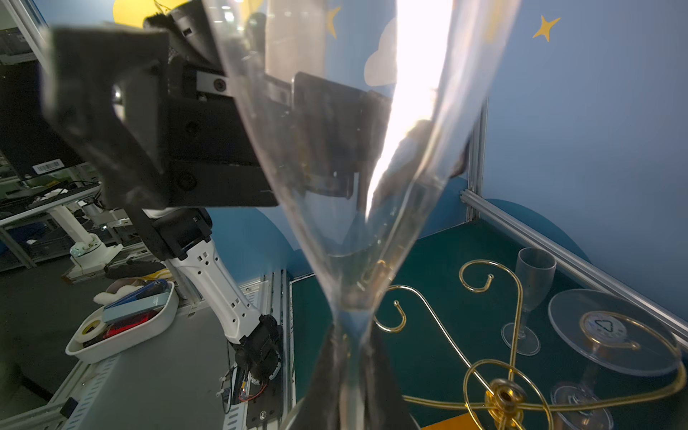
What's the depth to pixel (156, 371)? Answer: Approximately 0.609 metres.
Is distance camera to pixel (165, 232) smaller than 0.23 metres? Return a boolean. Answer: False
